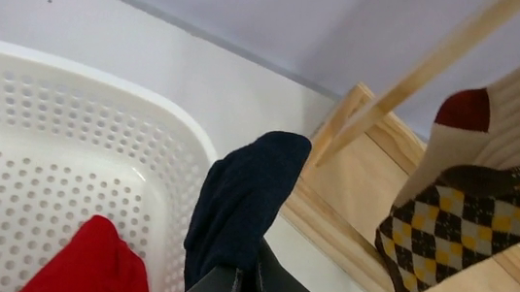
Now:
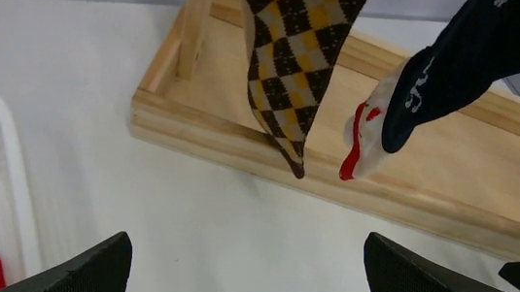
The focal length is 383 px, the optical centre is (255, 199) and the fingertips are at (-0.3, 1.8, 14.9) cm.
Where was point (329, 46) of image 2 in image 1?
[500, 244]
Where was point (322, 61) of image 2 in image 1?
[487, 250]
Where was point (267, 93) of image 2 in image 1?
[414, 239]
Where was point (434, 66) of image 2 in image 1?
out of view
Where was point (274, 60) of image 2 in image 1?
[436, 223]
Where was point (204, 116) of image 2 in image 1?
[334, 214]
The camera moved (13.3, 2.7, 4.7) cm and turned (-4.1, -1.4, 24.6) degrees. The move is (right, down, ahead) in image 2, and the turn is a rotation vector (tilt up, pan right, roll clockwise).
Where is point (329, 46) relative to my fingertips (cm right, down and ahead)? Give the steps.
Same point in image 1: (500, 244)
Lens distortion: small
Without the rotation = (500, 244) rotated by (4.1, 1.4, -24.6) degrees = (505, 108)
Disparity in x = 505 - 329 = 176 px
Pixels from centre = 505 - 255 = 250 px
Depth = (focal length * move right - pixels from centre * move ahead) / disparity = (383 * 13.3 - 250 * 4.7) / 176 = (5093.9 - 1175) / 176 = 3918.9 / 176 = 22.3 cm
Right of the camera = (x - centre x) * depth / focal length = (329 - 255) * 22.3 / 383 = 4.3 cm
Down from the camera = (y - centre y) * depth / focal length = (46 - 199) * 22.3 / 383 = -8.9 cm
Offset = (right, down, depth) - fingertips = (4.3, -8.9, 22.3) - (-0.3, 1.8, 14.9) = (4.6, -10.7, 7.4) cm
Between the fingers? no
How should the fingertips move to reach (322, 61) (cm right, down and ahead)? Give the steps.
Same point in image 1: (487, 250)
Lens distortion: small
Without the rotation = (487, 250) rotated by (4.1, 1.4, -24.6) degrees = (495, 119)
Disparity in x = 495 - 322 = 173 px
Pixels from centre = 495 - 255 = 240 px
Depth = (focal length * move right - pixels from centre * move ahead) / disparity = (383 * 13.3 - 240 * 4.7) / 173 = (5093.9 - 1128) / 173 = 3965.9 / 173 = 22.9 cm
Right of the camera = (x - centre x) * depth / focal length = (322 - 255) * 22.9 / 383 = 4.0 cm
Down from the camera = (y - centre y) * depth / focal length = (61 - 199) * 22.9 / 383 = -8.3 cm
Offset = (right, down, depth) - fingertips = (4.0, -8.3, 22.9) - (-0.3, 1.8, 14.9) = (4.3, -10.1, 8.0) cm
Between the fingers? no
